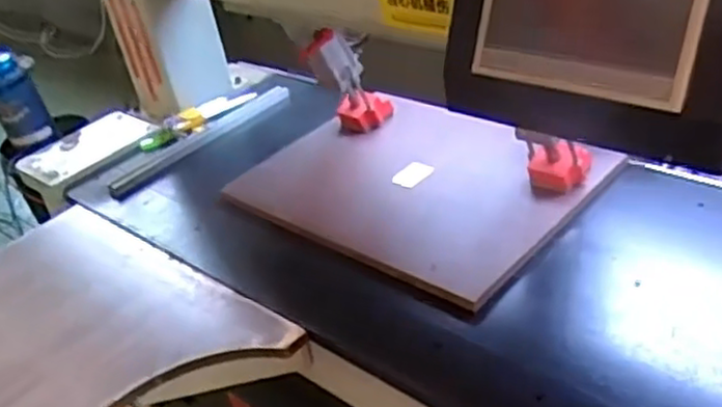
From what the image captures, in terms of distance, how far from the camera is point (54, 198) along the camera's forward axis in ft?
4.913

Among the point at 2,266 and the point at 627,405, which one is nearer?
the point at 627,405

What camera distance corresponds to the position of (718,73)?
2.031ft

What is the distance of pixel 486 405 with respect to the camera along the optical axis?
2.815ft

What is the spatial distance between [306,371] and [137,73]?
89.4cm

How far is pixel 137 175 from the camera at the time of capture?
4.944 feet

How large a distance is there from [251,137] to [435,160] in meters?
0.483

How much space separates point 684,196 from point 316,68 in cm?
62.1

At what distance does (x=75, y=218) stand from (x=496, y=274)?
79.2cm

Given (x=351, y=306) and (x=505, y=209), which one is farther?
(x=505, y=209)

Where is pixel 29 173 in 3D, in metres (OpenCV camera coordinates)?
(-0.679, -0.061, 1.575)

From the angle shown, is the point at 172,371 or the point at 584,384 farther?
the point at 172,371

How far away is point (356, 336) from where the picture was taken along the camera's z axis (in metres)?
0.957

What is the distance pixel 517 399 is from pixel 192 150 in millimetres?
950

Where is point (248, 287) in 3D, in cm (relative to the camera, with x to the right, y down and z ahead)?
(-16.4, 12.2, 111.9)

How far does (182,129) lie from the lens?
1601 millimetres

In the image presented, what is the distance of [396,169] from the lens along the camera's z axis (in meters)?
1.270

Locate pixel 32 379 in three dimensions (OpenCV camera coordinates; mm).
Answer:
(-439, 235, 1027)

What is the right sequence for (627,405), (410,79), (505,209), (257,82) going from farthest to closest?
(257,82) > (410,79) > (505,209) > (627,405)

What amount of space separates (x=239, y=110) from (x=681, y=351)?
106.2 centimetres

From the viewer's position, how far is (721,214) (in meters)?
1.082

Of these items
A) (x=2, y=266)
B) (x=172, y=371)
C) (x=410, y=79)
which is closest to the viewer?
(x=172, y=371)

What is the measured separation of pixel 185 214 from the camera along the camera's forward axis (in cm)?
134.4
